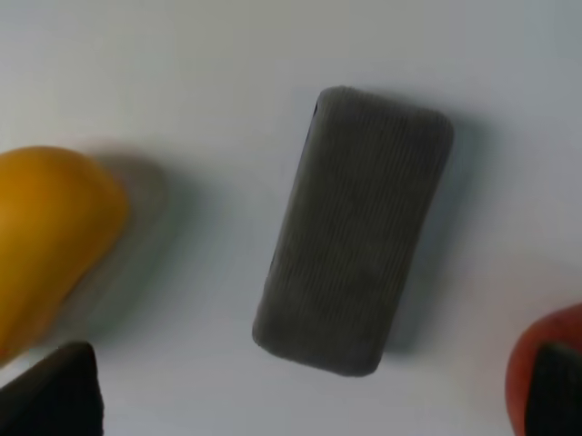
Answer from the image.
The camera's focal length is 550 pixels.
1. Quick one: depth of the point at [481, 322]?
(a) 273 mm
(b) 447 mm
a
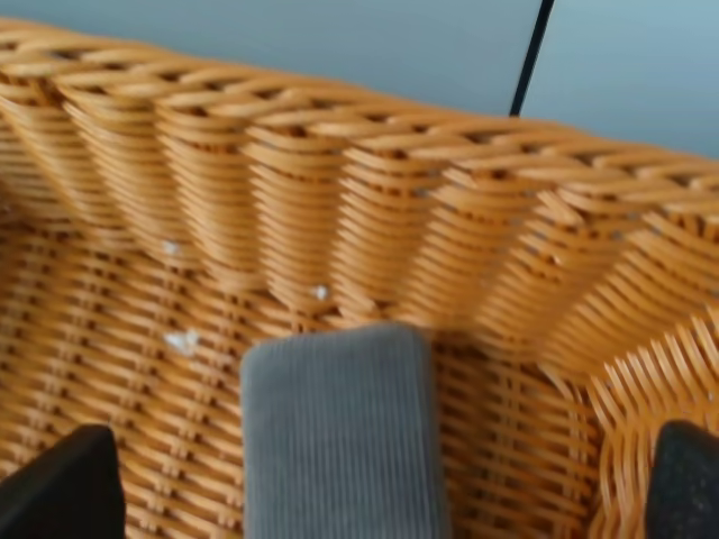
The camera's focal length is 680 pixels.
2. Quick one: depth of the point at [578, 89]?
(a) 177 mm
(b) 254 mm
b
